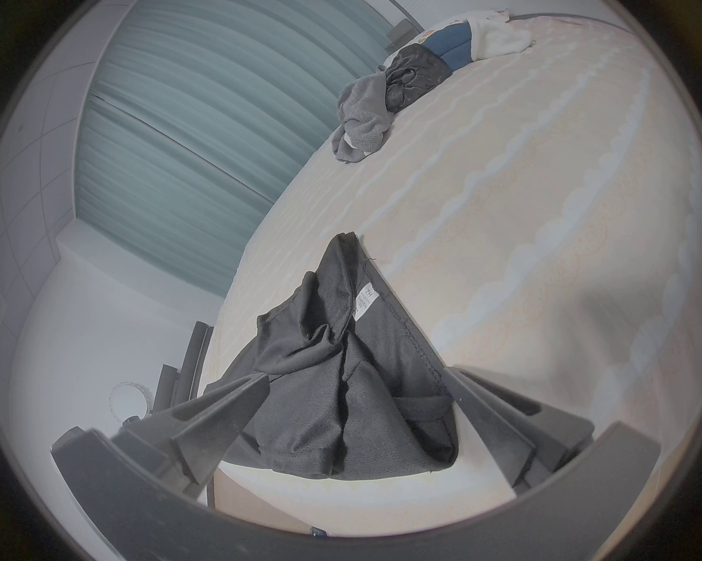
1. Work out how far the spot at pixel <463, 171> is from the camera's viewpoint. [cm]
13.9
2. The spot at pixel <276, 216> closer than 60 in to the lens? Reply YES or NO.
YES
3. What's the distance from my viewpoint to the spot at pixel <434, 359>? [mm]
100
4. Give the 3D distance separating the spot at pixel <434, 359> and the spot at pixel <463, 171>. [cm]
15.6
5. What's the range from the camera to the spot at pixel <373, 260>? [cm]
18.0
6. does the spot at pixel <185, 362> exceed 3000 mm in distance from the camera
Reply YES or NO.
NO
